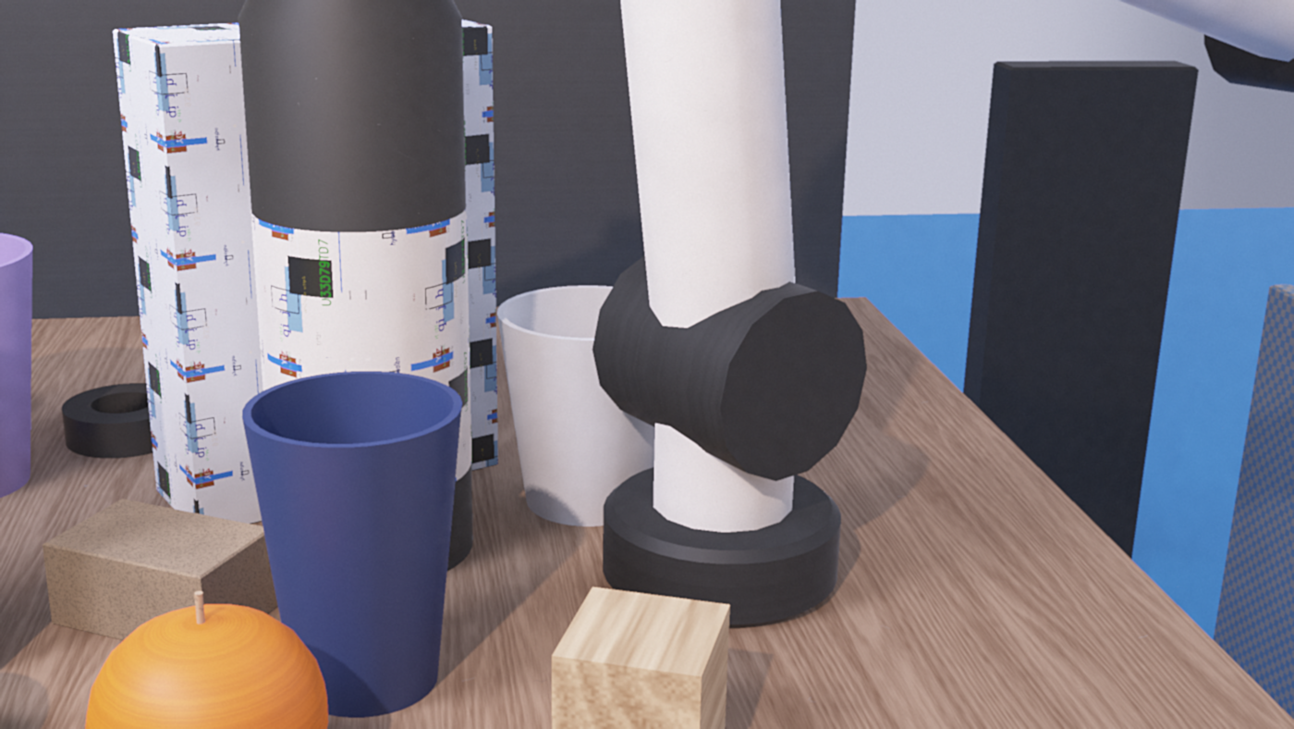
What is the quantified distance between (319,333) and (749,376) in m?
0.172

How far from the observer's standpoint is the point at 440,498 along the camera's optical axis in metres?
0.531

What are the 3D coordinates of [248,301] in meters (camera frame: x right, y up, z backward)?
(-0.176, 0.028, -0.665)

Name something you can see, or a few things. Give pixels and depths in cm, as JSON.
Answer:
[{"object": "block", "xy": [641, 663], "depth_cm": 48.9}]

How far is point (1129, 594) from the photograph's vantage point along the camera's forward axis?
2.126ft

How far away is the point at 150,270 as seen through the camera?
67.5 centimetres

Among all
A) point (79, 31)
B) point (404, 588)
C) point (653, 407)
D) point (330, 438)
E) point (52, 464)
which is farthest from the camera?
point (79, 31)

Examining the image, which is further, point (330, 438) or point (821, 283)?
point (821, 283)

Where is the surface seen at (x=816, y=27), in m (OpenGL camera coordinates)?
(0.124, 0.247, -1.109)

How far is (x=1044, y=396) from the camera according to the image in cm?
213.3

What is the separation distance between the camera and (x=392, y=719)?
54.6 cm

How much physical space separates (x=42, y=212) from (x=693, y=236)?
2.187 ft

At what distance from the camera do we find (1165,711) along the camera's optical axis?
22.05 inches

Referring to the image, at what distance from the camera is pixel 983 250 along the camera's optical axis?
2085 millimetres

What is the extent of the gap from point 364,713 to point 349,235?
0.182 metres

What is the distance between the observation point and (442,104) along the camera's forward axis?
1.947 ft

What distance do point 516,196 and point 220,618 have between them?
0.674 metres

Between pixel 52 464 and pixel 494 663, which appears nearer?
pixel 494 663
